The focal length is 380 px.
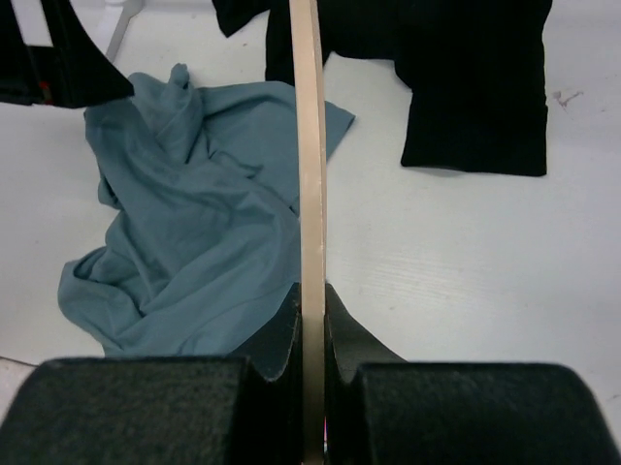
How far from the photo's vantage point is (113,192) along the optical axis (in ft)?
1.477

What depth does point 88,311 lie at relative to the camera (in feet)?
1.475

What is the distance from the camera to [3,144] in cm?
56.8

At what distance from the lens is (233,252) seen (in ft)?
1.462

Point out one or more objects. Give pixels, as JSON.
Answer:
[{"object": "hanger", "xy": [309, 145]}]

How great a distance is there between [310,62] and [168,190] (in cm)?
37.5

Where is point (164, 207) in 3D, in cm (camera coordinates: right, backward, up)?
(-18.0, -44.7, 3.6)

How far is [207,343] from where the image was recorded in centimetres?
43.2

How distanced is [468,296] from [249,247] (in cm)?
25.2

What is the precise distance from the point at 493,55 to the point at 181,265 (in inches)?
15.56

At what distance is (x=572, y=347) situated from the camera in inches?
15.44

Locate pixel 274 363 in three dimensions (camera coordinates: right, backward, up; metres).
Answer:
(-0.008, -0.073, -0.024)

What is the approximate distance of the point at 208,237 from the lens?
17.96 inches

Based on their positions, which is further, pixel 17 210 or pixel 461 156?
pixel 17 210

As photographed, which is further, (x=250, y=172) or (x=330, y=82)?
(x=330, y=82)

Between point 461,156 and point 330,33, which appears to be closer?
point 461,156

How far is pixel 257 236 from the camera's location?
449mm

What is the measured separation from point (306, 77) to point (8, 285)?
0.567 meters
